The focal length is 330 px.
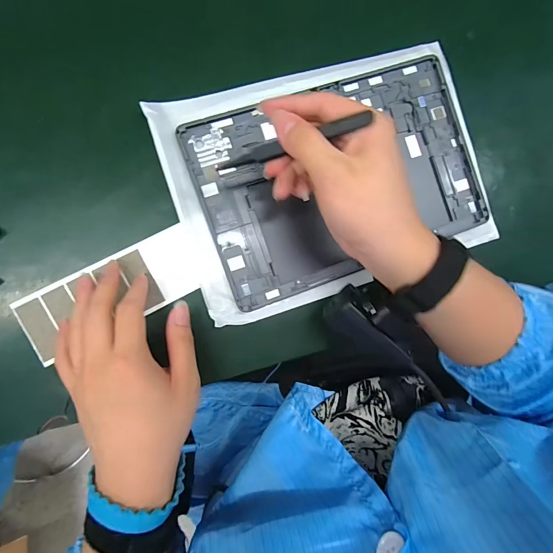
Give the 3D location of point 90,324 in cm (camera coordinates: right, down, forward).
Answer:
(-13.4, 3.5, 23.6)

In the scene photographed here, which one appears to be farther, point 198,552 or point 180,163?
point 180,163

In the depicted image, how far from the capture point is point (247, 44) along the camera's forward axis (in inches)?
12.86

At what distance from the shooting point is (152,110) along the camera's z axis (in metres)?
0.270

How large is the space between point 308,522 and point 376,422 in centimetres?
12.2

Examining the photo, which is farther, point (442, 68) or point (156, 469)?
point (442, 68)

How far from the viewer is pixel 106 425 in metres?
0.215

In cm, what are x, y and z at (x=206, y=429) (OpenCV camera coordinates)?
(-8.0, 17.4, 37.5)

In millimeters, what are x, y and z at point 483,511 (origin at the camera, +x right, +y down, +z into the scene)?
(115, 130, 183)

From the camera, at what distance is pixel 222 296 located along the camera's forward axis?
11.19 inches

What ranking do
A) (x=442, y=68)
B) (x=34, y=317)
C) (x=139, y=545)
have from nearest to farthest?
1. (x=139, y=545)
2. (x=34, y=317)
3. (x=442, y=68)

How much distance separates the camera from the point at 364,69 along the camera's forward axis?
0.306 m

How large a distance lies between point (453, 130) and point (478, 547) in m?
0.326

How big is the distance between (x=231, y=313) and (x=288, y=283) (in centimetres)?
5.6

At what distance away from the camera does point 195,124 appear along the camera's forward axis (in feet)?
0.920

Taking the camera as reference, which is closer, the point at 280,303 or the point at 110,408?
the point at 110,408

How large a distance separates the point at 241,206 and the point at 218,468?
11.14 inches

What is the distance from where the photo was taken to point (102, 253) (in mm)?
279

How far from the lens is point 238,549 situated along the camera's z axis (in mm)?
196

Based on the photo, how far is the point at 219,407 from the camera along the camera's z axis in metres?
0.390

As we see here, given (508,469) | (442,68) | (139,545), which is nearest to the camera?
(508,469)

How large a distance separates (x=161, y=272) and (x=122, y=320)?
5.9cm

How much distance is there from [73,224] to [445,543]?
335 mm
